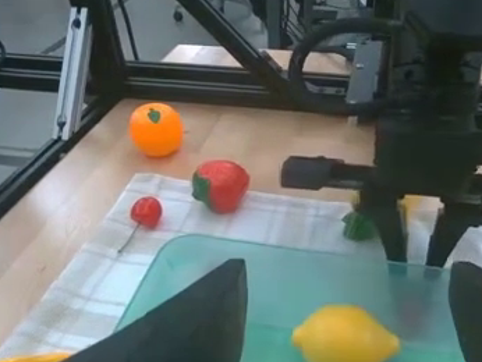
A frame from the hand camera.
1. Pulling a string tight with the orange at (155, 121) as the anchor and the lemon at (344, 341) as the far end, which way does it stretch in the image, right or left?
right
2. Is it untrue that the orange at (155, 121) is not left of the lemon at (344, 341)?
yes
